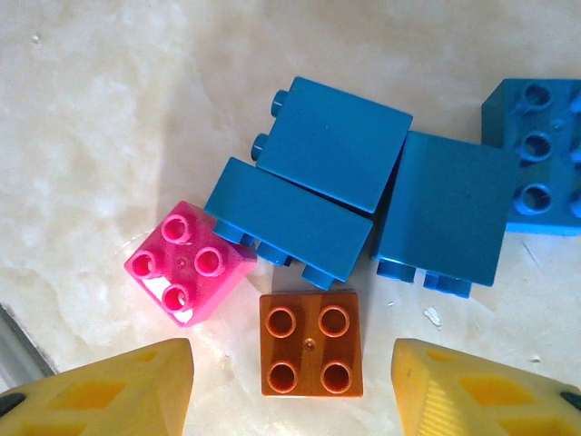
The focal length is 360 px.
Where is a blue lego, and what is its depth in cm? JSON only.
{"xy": [333, 143], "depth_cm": 10.6}
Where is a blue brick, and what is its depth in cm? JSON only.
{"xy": [295, 224], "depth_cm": 10.4}
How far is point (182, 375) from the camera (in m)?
0.085
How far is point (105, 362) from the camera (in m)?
0.076
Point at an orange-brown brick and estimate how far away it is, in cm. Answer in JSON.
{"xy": [310, 331], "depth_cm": 11.1}
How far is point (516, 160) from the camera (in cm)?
9.9
